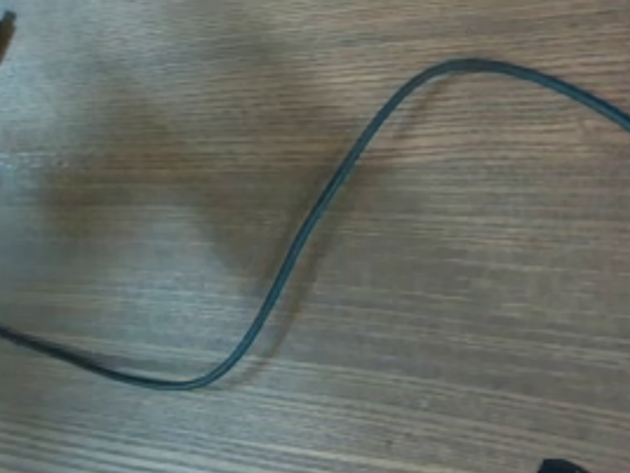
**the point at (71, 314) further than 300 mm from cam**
yes

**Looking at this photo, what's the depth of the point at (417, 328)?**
313 mm

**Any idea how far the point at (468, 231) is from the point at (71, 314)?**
186 mm

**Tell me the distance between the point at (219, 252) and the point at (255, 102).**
69 mm

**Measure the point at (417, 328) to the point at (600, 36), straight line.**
127 mm

